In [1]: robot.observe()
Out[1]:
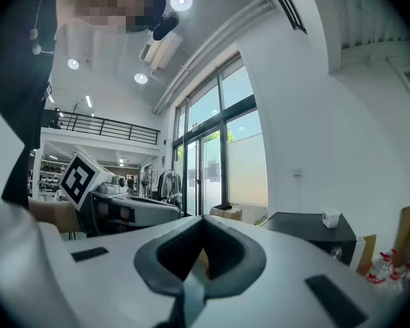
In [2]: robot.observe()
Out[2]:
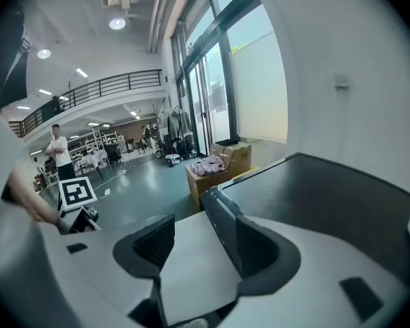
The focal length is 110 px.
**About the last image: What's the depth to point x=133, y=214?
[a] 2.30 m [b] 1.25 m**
[b]

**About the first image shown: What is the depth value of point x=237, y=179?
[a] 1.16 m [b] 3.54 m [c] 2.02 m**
[c]

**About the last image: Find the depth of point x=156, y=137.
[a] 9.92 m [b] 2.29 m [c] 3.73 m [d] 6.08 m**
[c]

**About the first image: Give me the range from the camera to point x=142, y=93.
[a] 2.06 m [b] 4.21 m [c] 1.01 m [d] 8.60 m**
[b]

